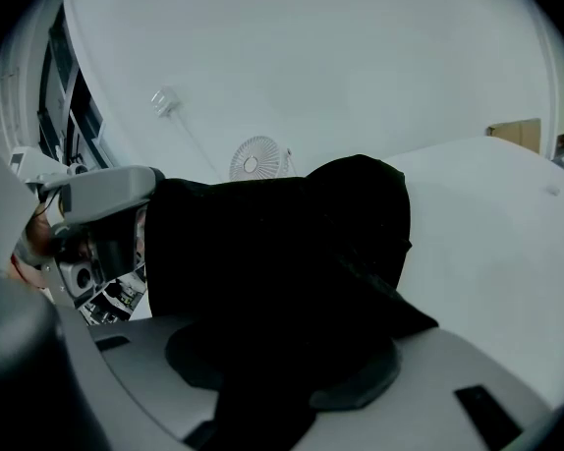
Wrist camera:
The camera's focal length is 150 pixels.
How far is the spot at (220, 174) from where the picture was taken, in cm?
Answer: 53.3 centimetres
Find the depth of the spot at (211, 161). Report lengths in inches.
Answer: 19.9 inches
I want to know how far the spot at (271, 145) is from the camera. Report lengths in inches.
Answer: 11.7 inches
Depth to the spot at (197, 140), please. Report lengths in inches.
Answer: 18.0 inches
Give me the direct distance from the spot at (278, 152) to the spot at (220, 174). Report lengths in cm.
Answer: 33.8 centimetres
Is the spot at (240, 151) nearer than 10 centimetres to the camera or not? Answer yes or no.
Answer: no
